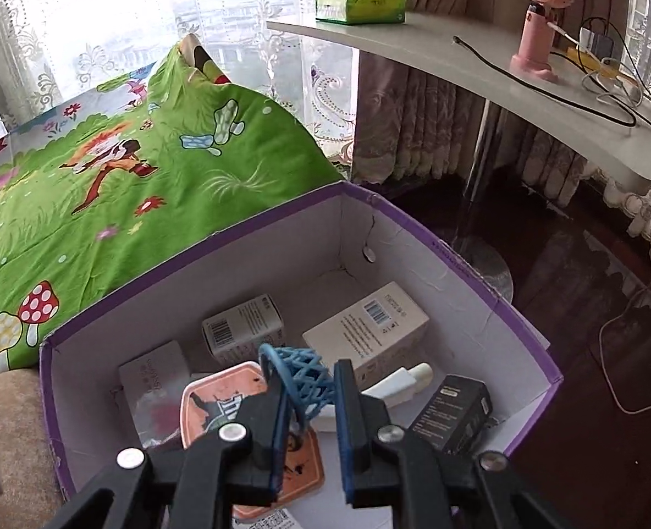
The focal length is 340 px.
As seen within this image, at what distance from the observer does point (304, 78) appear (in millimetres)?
804

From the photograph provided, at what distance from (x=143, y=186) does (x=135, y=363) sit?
0.19 m

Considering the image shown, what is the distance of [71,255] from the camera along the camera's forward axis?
0.26 metres

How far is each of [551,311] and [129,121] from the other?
1.33 meters

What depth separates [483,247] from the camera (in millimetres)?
1096

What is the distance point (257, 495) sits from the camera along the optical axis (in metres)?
0.06

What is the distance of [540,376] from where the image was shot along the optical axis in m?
0.18

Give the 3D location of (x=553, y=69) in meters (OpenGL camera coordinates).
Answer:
(0.346, 0.299, -0.361)

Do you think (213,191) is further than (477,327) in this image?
Yes

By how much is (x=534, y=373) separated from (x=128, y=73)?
85.8 centimetres

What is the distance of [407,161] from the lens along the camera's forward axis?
1.08 metres

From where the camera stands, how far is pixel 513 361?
0.21 meters

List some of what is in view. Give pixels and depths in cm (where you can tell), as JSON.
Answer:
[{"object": "purple box", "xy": [519, 322], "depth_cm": 19.7}, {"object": "toy basketball hoop", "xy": [299, 377]}]

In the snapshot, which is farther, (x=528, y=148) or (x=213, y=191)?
(x=528, y=148)

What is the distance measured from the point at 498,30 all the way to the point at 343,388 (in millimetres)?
905

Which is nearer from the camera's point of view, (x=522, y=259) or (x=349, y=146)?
(x=349, y=146)

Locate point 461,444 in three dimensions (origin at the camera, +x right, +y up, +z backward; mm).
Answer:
(103, -133, -213)

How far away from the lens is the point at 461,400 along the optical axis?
0.23 meters
